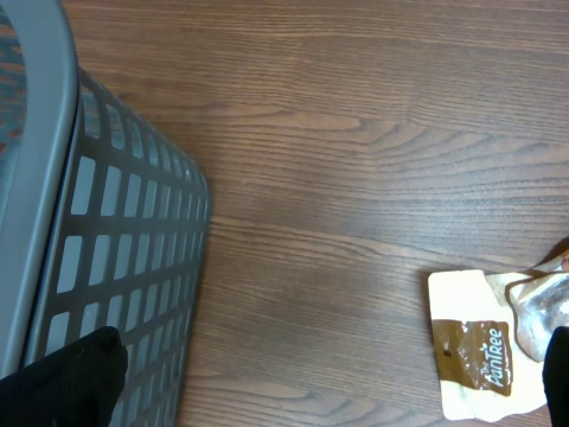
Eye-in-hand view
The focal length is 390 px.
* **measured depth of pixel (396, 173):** 15.2 inches
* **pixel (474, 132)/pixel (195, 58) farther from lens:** pixel (195, 58)
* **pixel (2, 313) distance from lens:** 5.6 inches
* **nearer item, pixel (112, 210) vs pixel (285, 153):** pixel (112, 210)
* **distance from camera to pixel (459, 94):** 14.9 inches
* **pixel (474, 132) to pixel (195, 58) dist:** 12.2 inches
